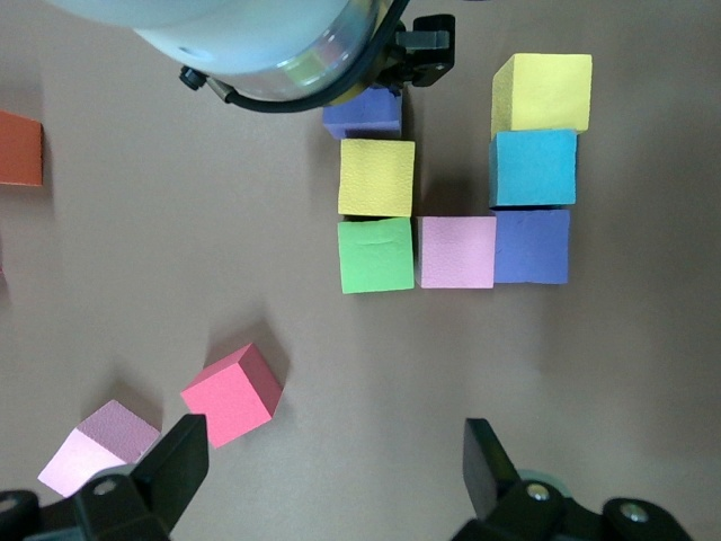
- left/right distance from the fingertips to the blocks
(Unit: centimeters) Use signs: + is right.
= 2.1
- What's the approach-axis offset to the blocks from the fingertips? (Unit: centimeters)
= 19.8
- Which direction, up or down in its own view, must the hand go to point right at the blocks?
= up
